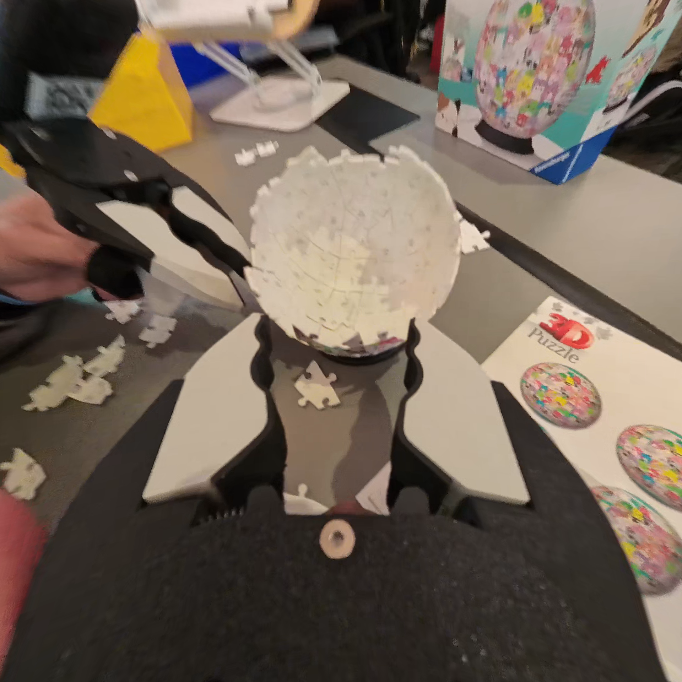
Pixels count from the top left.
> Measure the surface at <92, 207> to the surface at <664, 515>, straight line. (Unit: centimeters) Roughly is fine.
That's roughly 35 centimeters.
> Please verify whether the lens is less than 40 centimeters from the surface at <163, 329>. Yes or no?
yes
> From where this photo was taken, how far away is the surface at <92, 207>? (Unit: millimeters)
Estimated at 158 millimeters.
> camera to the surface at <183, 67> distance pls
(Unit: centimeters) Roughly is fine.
It's roughly 63 centimeters from the lens.
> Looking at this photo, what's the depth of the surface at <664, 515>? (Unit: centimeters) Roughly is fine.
15 centimeters from the camera.
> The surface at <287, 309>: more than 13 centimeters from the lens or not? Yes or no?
yes
